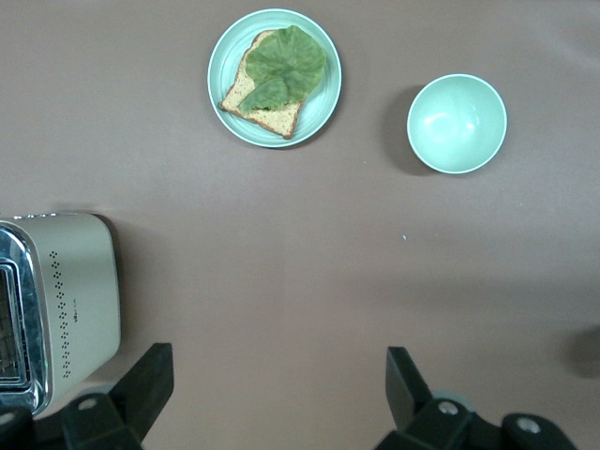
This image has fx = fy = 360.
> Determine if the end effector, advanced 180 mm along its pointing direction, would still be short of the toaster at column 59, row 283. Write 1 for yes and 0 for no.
1
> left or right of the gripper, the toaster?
left
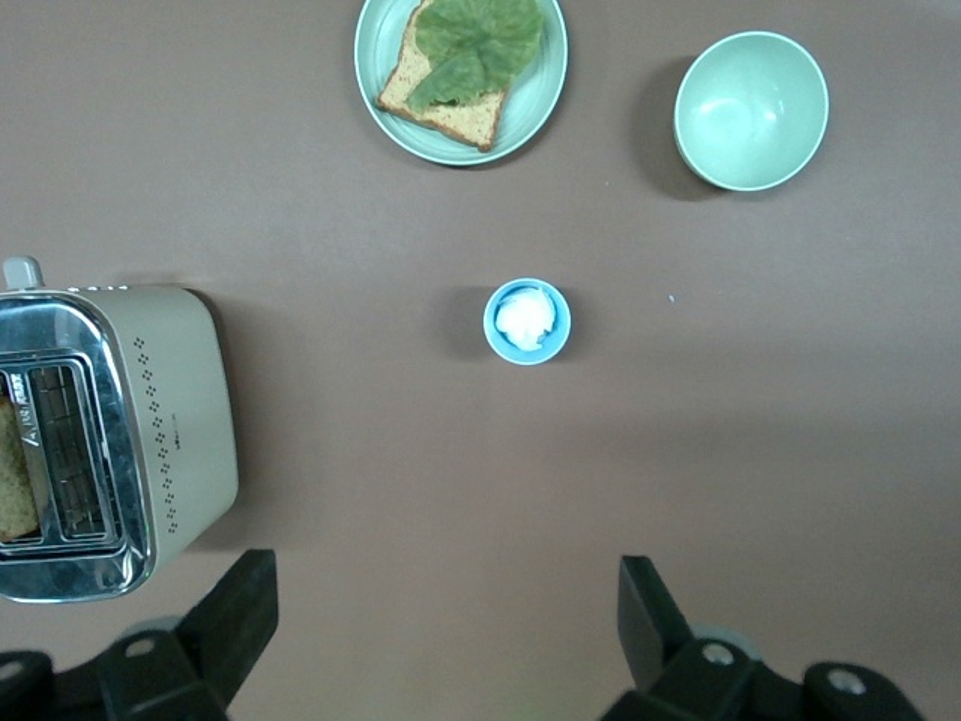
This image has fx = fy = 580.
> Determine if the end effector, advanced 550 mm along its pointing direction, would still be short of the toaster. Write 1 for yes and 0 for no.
0
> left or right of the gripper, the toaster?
left
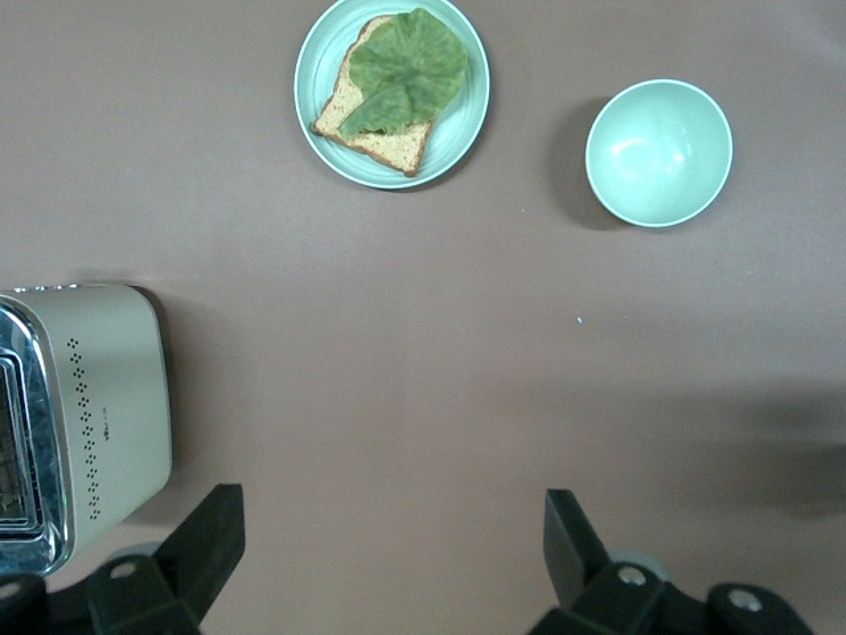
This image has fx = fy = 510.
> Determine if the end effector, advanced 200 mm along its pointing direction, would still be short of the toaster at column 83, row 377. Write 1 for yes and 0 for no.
1
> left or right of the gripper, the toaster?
left
